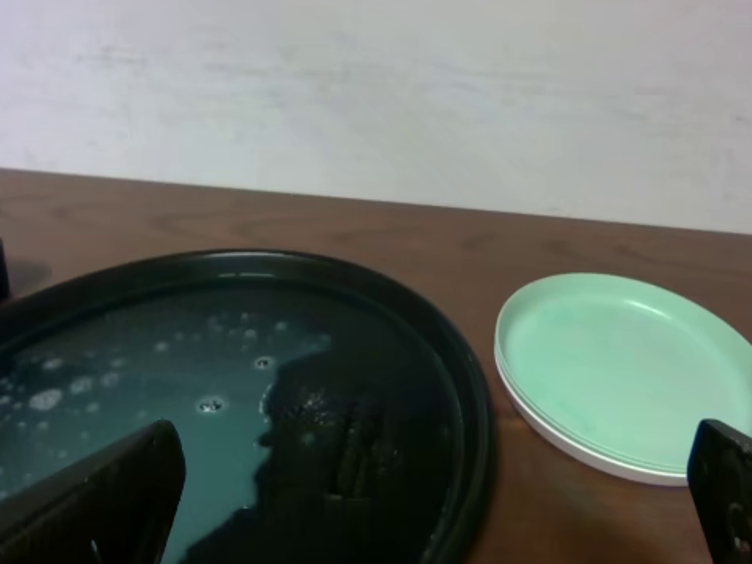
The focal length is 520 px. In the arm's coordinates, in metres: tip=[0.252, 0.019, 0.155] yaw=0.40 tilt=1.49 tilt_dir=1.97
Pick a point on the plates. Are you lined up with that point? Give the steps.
Plates: pixel (640, 366)
Going straight down, the gripper lands: below the picture
Gap right in the picture ~ 0.158 m
Gap up in the picture ~ 0.231 m
Picture right, in the arm's axes = (cos(yaw), sin(yaw)) = (cos(0.40), sin(0.40)) = (0.921, 0.389)
Picture up, in the arm's axes = (-sin(yaw), cos(yaw)) = (-0.389, 0.921)
Move = gap right * picture right + gap up * picture up = 0.158 * (0.921, 0.389) + 0.231 * (-0.389, 0.921) = (0.056, 0.274) m
Goal = tip + move = (0.252, 0.019) + (0.056, 0.274) = (0.308, 0.293) m
Distance to move = sqrt(0.056**2 + 0.274**2) = 0.280 m
Lined up (within 0.02 m)? 0.280 >= 0.02, so no
